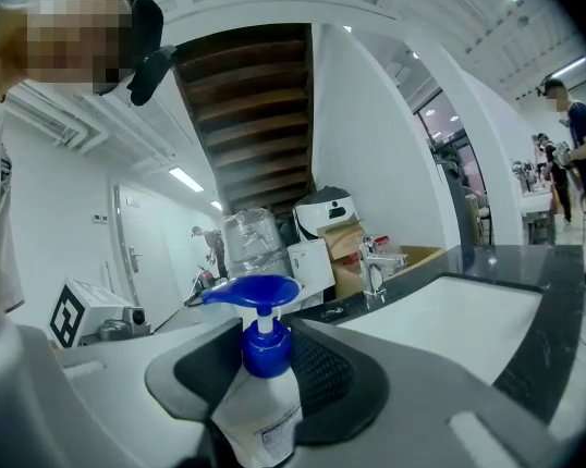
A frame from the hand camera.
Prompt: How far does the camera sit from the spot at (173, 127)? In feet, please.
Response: 5.0 ft

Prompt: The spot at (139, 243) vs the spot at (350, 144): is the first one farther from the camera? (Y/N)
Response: Y

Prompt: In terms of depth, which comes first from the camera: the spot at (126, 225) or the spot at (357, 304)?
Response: The spot at (357, 304)

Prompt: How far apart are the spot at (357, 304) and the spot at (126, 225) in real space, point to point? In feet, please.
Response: 8.1 ft

